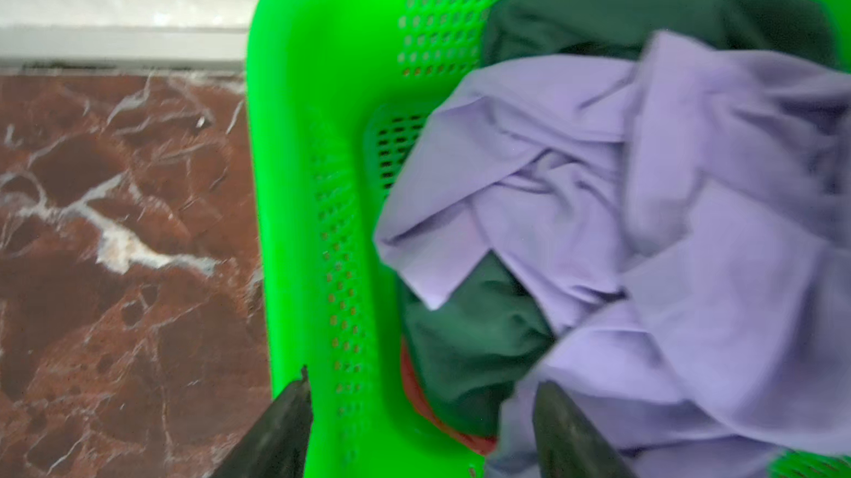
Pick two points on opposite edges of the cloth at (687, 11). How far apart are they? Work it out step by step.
Real size ≈ 17.4 cm
Endpoints: (490, 11), (825, 12)
Size in pixels = √((825 − 490)² + (12 − 11)²) = 335 px
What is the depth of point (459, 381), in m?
0.172
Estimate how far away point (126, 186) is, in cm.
21.4
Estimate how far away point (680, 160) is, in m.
0.153
